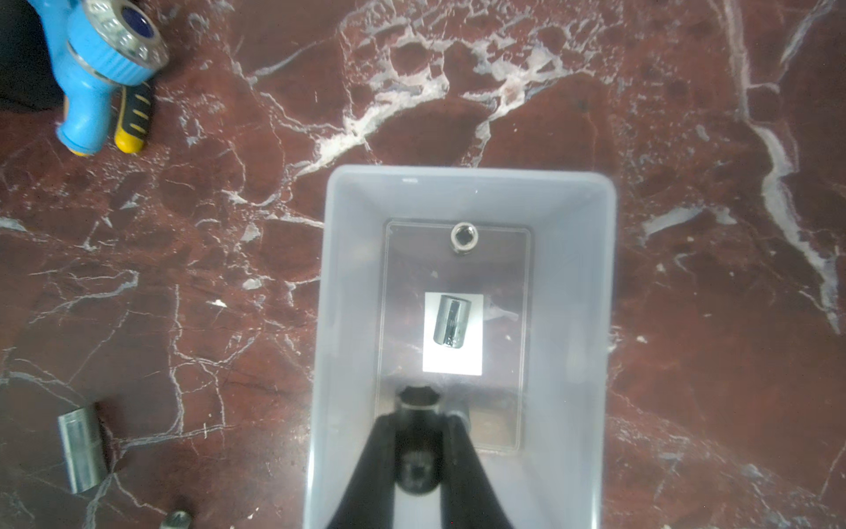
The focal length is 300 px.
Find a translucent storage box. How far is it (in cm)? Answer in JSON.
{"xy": [524, 371], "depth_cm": 17.7}
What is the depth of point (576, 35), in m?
0.18
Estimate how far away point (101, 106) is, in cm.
18.7
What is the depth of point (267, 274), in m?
0.20
